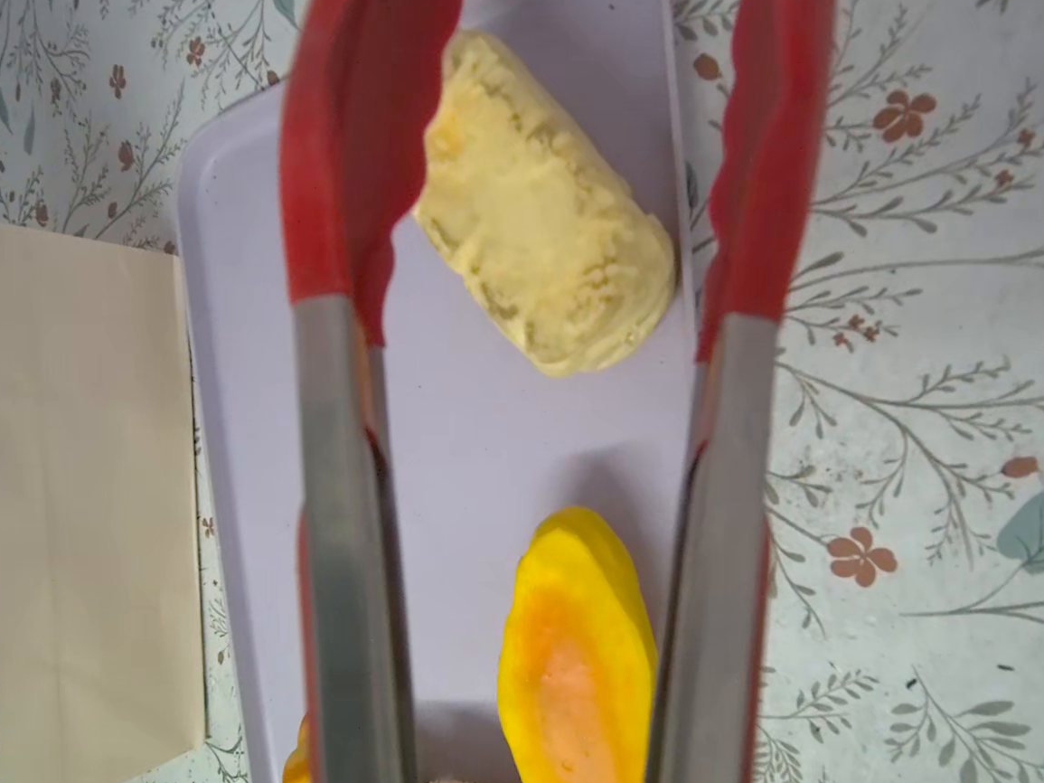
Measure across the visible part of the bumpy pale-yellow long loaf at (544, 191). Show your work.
Physical size ≈ 5.6 cm
Edges: (453, 269), (596, 149)
Size in the image = √((596 - 453)² + (269 - 149)²) = 187 px
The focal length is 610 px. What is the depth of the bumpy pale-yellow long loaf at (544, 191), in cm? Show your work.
Depth = focal length · physical size / size in the image = 610 · 5.6 / 187 = 18.3 cm
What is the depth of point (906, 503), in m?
0.191
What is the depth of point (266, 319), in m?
0.315
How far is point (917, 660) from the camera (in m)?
0.194
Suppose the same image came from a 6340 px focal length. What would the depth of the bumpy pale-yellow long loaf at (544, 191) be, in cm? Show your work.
Depth = focal length · physical size / size in the image = 6340 · 5.6 / 187 = 189.9 cm
